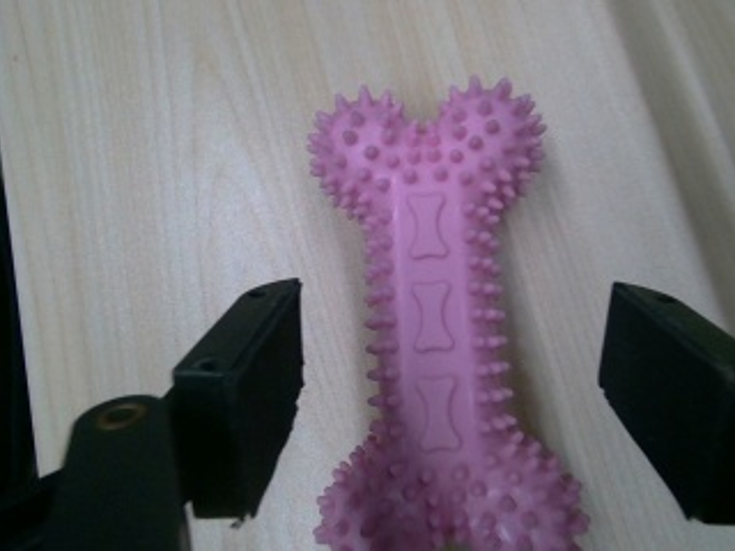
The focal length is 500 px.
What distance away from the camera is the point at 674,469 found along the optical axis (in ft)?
0.239

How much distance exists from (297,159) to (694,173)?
4.45 inches

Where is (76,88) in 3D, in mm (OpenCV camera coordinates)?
(-92, -60, 166)

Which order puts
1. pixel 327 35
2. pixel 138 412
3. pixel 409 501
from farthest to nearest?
pixel 327 35 → pixel 409 501 → pixel 138 412

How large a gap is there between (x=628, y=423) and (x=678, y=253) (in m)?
0.066

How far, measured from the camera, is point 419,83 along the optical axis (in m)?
0.148

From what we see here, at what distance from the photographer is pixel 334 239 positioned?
0.144 meters

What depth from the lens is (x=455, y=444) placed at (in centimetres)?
10.3

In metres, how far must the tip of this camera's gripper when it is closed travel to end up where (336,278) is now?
0.040

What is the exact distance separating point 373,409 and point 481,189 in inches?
2.53

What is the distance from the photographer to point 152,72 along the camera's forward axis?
16.3 centimetres

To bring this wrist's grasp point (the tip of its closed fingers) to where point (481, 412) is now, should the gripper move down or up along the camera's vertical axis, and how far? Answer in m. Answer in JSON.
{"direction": "down", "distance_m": 0.023}

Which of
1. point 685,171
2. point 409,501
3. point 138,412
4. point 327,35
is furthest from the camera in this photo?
point 327,35

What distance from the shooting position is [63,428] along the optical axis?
0.482 feet

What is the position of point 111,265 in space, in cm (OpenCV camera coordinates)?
(-7.6, -0.3, 15.3)

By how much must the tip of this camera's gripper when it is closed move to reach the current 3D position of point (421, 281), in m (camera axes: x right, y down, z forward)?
(-0.005, -0.005, 0.000)

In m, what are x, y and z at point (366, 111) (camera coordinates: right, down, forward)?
(0.000, -0.039, 0.120)

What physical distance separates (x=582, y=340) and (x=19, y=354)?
0.744ft

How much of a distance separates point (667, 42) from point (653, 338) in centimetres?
10.8

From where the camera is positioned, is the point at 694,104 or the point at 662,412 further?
the point at 694,104

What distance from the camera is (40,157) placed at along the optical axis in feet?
0.536

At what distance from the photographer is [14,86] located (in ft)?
0.555

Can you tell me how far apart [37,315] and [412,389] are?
0.117 m

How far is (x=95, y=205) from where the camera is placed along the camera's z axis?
0.517 feet

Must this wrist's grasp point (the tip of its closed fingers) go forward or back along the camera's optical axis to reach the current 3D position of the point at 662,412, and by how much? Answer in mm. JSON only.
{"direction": "back", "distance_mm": 36}

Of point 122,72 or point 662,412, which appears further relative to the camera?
point 122,72

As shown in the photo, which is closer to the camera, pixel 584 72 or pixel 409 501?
pixel 409 501
